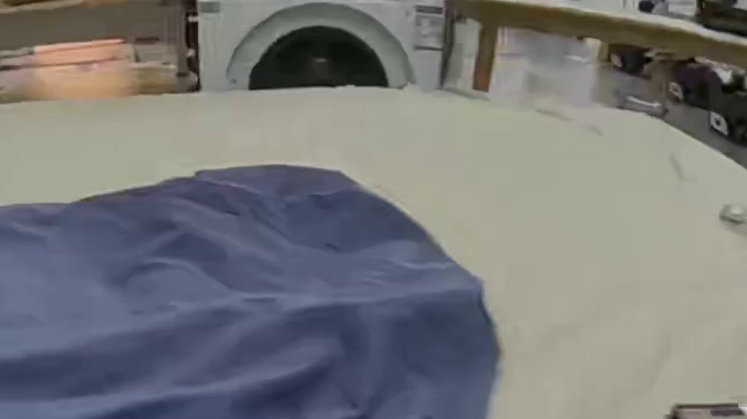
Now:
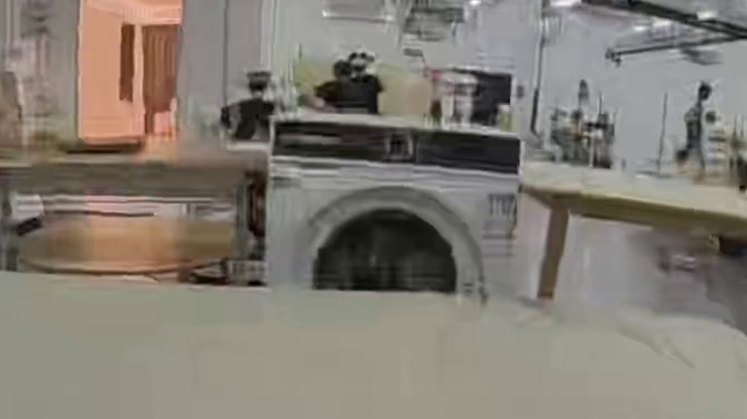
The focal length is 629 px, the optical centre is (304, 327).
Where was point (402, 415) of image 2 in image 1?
[299, 156]
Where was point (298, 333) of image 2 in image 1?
[215, 114]
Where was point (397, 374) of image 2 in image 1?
[302, 133]
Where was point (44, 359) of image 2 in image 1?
out of view
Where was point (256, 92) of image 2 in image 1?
out of view
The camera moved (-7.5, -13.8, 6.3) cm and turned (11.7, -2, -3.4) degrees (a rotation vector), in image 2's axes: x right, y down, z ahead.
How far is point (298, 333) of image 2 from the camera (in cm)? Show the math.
Same point in image 1: (215, 114)
Lens distortion: too large to triangulate
Depth by eye: about 85.5 cm
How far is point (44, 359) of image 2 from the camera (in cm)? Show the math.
Same point in image 1: out of view, so can't triangulate
Depth by eye: about 73.0 cm
